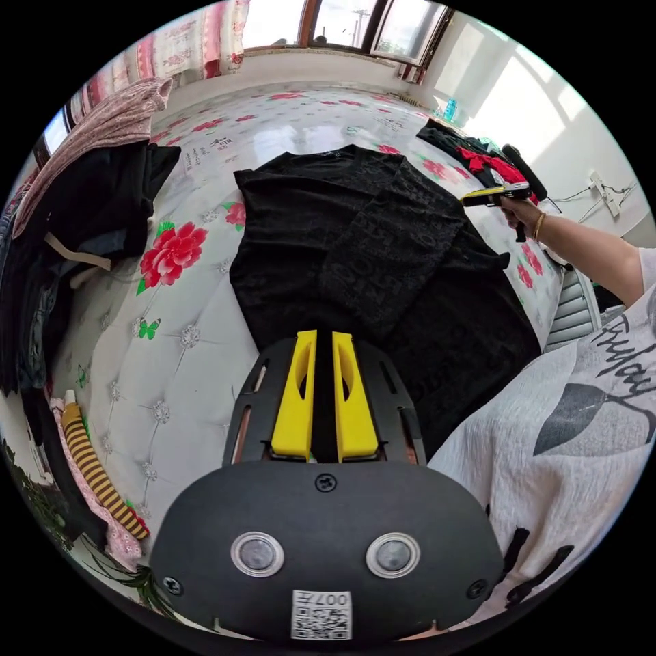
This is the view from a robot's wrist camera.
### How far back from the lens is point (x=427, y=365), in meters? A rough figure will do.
Seen from the camera, point (x=427, y=365) lies at a depth of 0.29 meters.

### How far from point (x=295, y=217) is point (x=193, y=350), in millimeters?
Between point (x=193, y=350) and point (x=295, y=217), the distance is 298 millimeters.

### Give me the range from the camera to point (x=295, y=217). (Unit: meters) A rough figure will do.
From where the picture was taken, point (x=295, y=217) is about 0.33 meters away.

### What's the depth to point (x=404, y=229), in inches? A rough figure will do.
Point (x=404, y=229) sits 13 inches from the camera.

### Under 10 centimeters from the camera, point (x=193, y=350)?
No.

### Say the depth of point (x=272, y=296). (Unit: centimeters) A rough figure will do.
Point (x=272, y=296) sits 29 centimeters from the camera.

